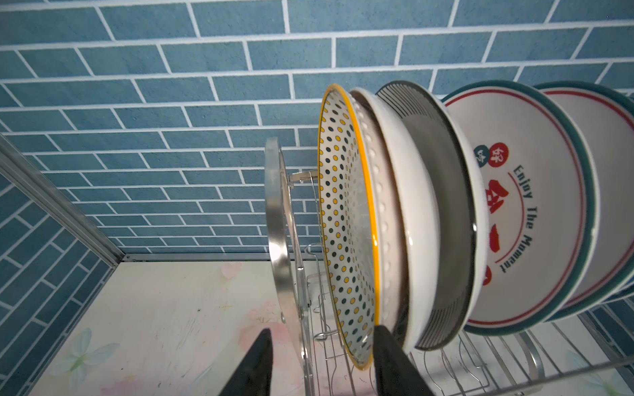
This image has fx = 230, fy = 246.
The point at (x=171, y=33) from the white plate located at (x=390, y=206), distance?
=> 382 mm
Camera distance of the white plate located at (x=390, y=206)?
=> 112 mm
Along the viewing direction, how far away is the point at (x=191, y=57)?
=> 339 mm
What's the camera's distance to the point at (x=171, y=33)?
=> 321 mm
in the picture how much farther away the point at (x=248, y=256) is than the point at (x=493, y=176)
=> 438 mm
Depth to the point at (x=495, y=278), please.
=> 187 mm
Determine whether the point at (x=176, y=354) or the point at (x=427, y=56) is closer to the camera.
=> the point at (x=427, y=56)
Straight-line distance, the point at (x=191, y=57) to the point at (x=493, y=176)?
=> 405 mm
